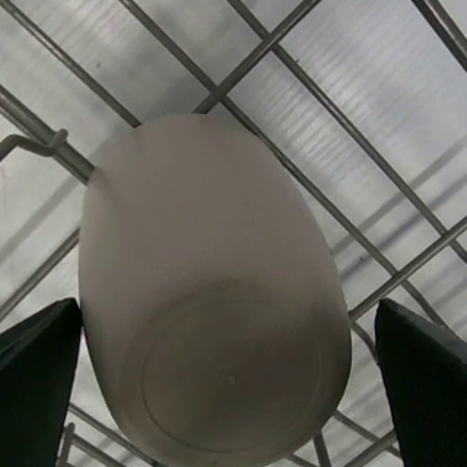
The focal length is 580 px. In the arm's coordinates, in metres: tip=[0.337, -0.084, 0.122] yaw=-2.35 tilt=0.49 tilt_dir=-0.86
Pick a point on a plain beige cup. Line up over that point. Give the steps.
Plain beige cup: at (215, 310)
Spot straight below the gripper: (223, 301)
Gap right in the picture ≈ -0.003 m
Gap up in the picture ≈ 0.017 m
Picture right, in the arm's axes = (cos(yaw), sin(yaw)) = (cos(-2.35), sin(-2.35)) = (-0.703, -0.711)
Picture up, in the arm's axes = (-sin(yaw), cos(yaw)) = (0.711, -0.703)
Move = gap right * picture right + gap up * picture up = -0.003 * (-0.703, -0.711) + 0.017 * (0.711, -0.703) = (0.014, -0.010) m
Goal = tip + move = (0.337, -0.084) + (0.014, -0.010) = (0.351, -0.094) m
Distance to move = sqrt(0.014^2 + (-0.010)^2) = 0.017 m
Lined up to begin with (within 0.02 m)? 0.017 < 0.02, so yes
